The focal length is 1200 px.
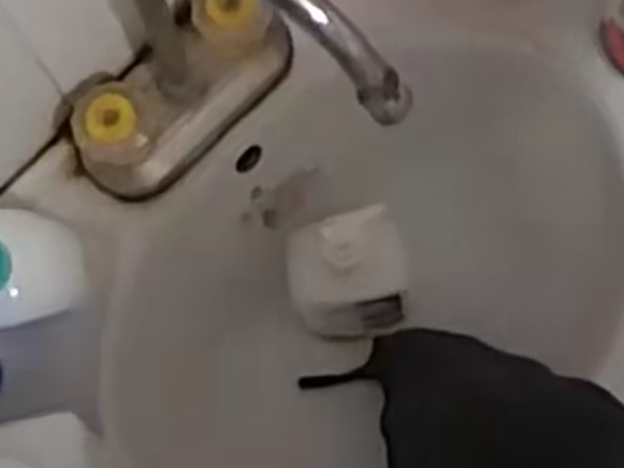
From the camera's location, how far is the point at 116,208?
0.81m

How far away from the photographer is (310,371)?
3.078 feet

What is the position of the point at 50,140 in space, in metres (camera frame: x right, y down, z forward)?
(-0.176, -0.063, 0.814)

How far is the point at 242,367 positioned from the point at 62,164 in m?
0.20

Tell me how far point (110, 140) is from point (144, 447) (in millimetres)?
211

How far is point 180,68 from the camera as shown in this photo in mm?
771

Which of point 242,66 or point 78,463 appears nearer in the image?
point 78,463

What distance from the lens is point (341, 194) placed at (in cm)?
93.2

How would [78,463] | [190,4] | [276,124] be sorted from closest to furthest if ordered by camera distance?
[78,463], [190,4], [276,124]

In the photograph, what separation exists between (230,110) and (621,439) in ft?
1.11

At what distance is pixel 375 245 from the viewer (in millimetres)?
843

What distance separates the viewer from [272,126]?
873 mm

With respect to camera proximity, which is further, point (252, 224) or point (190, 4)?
point (252, 224)

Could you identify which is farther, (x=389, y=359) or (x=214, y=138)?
(x=389, y=359)

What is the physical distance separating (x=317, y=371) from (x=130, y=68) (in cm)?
28.6

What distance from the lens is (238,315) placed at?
2.872ft

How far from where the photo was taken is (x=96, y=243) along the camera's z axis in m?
0.81

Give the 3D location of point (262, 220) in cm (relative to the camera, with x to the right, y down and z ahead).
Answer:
(-3.7, -1.0, 88.9)

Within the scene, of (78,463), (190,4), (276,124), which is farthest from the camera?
(276,124)

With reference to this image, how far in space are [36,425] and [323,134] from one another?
357 mm

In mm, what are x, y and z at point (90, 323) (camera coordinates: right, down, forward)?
(-148, 60, 805)

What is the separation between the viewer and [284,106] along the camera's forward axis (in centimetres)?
87.2

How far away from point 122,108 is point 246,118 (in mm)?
128
